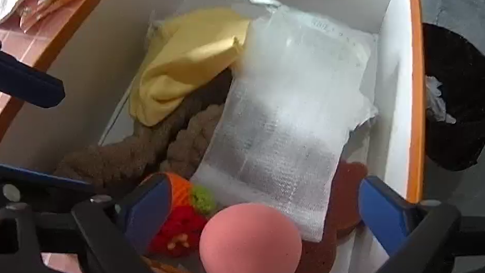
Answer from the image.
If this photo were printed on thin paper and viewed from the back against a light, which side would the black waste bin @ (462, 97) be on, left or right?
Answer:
Left.
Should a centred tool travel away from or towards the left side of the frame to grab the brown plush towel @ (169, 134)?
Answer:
Towards.
